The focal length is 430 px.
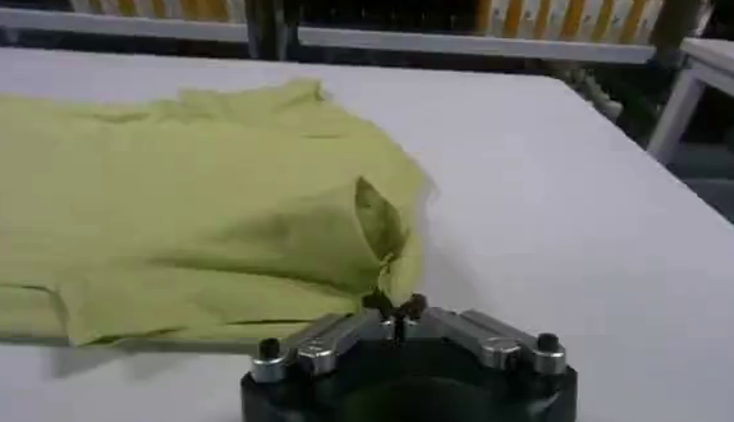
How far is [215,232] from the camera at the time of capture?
0.834ft

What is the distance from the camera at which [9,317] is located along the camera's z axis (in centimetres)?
21.1

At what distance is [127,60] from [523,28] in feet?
2.822

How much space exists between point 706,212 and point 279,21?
86.7cm

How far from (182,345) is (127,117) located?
0.909 ft

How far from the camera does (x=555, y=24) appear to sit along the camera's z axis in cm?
100.3

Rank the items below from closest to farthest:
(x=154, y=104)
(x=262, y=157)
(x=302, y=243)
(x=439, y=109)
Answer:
(x=302, y=243), (x=262, y=157), (x=154, y=104), (x=439, y=109)

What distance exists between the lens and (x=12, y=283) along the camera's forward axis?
0.742 ft

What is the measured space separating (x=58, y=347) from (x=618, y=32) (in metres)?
1.211

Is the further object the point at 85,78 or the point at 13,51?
the point at 13,51

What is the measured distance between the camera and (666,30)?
3.202 feet

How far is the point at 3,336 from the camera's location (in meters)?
0.206

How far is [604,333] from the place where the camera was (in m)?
0.225

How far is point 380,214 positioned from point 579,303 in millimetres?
129

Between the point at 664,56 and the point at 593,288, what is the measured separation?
3.344ft

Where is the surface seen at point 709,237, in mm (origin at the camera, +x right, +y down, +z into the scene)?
(254, 19, 300)

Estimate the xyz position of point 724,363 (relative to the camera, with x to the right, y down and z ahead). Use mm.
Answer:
(187, 80, 211)

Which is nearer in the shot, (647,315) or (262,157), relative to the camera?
(647,315)

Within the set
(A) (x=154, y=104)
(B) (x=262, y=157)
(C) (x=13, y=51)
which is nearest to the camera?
(B) (x=262, y=157)

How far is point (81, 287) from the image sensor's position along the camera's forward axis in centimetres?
22.3

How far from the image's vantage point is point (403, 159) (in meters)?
0.363

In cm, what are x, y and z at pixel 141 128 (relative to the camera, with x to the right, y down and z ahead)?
(-19.9, -7.3, 38.0)

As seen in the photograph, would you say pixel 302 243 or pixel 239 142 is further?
pixel 239 142
